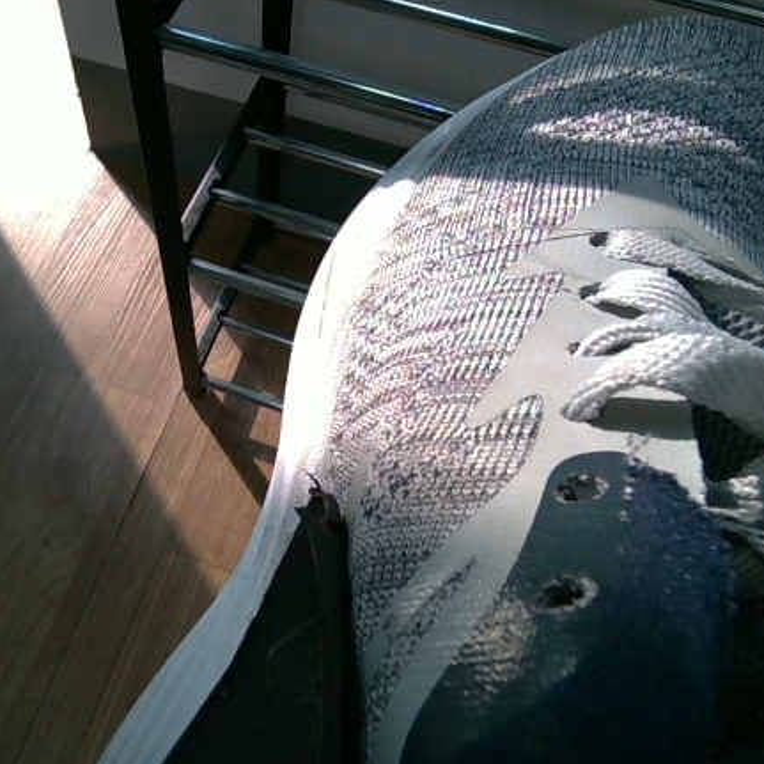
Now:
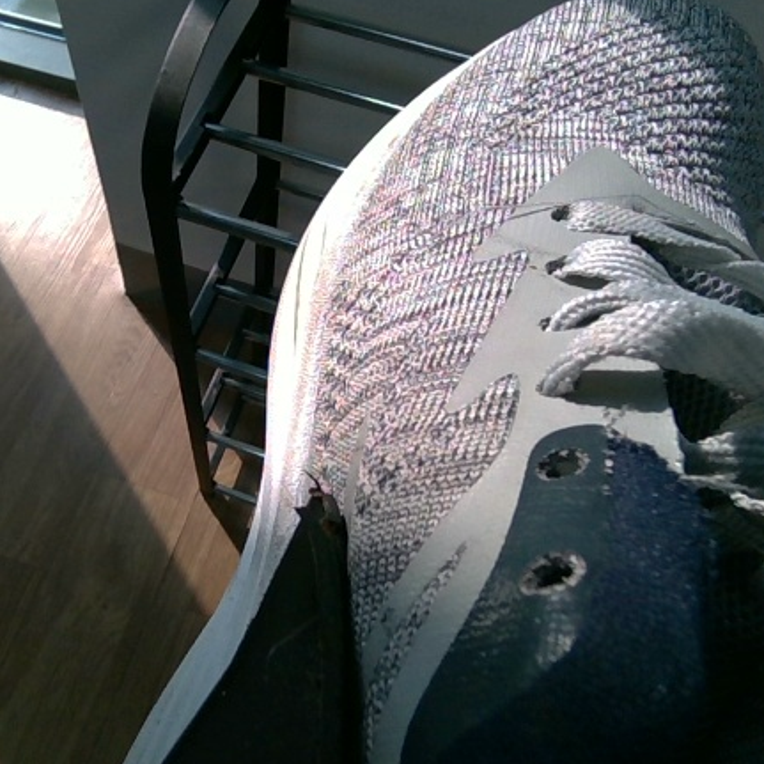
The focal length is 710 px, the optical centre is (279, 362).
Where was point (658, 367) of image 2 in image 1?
moved
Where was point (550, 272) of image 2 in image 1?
moved
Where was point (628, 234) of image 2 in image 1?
moved
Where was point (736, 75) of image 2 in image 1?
moved
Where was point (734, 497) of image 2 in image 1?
on the gripper
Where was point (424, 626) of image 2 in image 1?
on the gripper
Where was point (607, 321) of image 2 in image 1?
moved
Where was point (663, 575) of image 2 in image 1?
on the gripper
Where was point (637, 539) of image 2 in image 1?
on the gripper
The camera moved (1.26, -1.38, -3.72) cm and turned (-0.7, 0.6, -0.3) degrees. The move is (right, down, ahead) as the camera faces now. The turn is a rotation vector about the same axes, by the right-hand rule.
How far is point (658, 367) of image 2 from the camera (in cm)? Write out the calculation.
Match in image 1: it moved, so can't triangulate
Depth ~ 8.0 cm
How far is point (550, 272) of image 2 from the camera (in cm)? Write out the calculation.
Match in image 1: it moved, so can't triangulate
Depth ~ 10.2 cm
